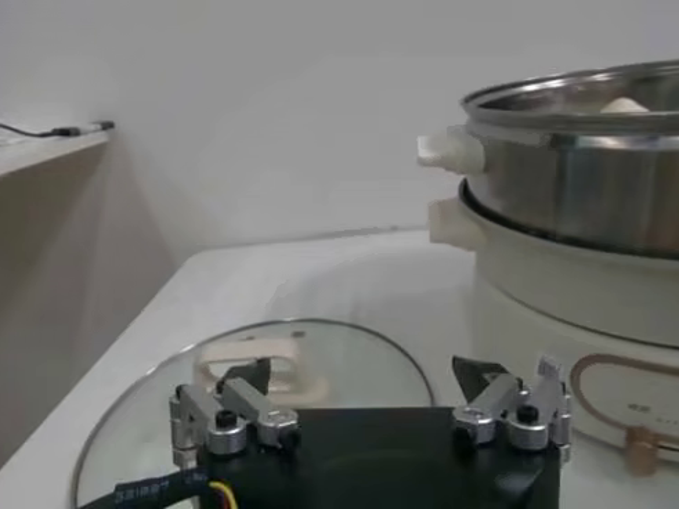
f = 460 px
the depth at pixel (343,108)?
65.2cm

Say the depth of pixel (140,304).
79.7cm

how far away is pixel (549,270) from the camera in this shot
28.0cm

